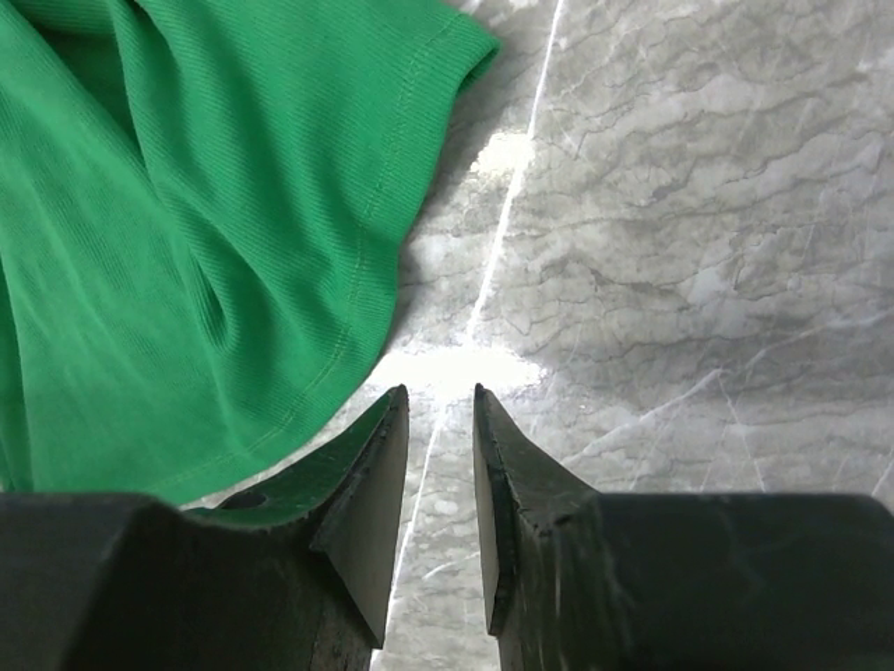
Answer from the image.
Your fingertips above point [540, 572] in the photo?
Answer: Yes.
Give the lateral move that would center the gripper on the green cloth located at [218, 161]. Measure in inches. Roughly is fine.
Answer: Left 3in.
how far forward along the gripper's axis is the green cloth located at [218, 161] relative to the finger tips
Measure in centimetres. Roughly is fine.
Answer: ~9cm.
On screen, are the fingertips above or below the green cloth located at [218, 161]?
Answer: Below.
